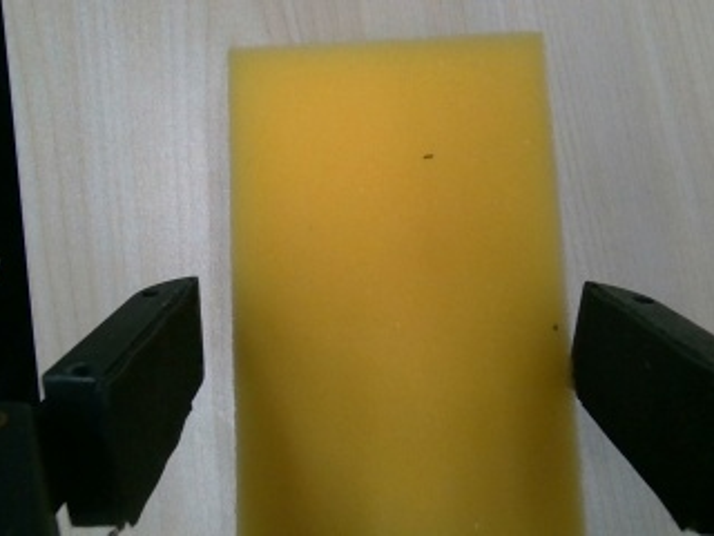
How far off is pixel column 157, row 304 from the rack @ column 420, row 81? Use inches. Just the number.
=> No rack in this image
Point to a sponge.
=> column 402, row 278
